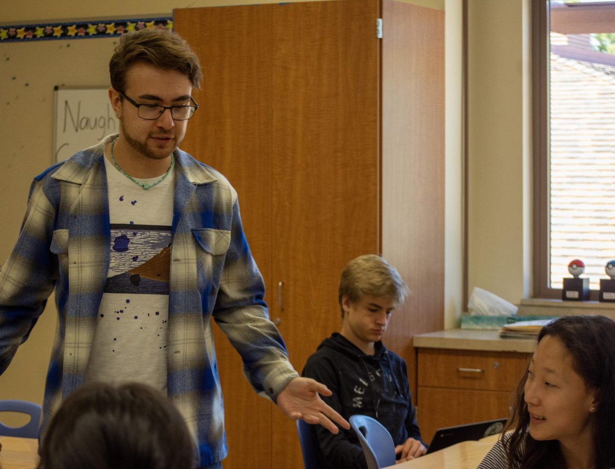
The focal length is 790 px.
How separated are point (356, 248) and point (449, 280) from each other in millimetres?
757

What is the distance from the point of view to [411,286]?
3697 mm

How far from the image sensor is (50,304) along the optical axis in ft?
14.1

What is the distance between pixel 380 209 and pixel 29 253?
217cm

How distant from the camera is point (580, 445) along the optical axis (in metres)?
1.62

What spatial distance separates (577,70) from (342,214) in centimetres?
174

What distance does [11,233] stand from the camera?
4.34 metres

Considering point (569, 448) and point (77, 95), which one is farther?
point (77, 95)

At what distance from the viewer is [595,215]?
168 inches

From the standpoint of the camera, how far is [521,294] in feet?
13.8

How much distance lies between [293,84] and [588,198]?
5.89 feet

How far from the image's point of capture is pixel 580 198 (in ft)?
14.1

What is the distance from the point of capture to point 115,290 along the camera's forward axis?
1.52 m

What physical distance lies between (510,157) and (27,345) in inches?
110

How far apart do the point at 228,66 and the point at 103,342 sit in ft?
7.77

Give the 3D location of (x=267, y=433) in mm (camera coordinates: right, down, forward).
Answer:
(-179, 902, 3570)

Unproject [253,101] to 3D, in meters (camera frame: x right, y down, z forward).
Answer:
(-0.25, -0.61, 3.62)

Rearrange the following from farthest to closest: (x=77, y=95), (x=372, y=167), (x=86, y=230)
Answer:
(x=77, y=95), (x=372, y=167), (x=86, y=230)

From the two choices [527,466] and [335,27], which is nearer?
[527,466]

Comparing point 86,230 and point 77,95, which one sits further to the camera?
point 77,95

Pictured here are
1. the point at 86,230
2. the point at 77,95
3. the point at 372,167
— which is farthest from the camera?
the point at 77,95

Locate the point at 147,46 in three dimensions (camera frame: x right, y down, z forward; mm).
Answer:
(-311, -367, 1541)

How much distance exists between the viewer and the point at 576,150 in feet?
14.1
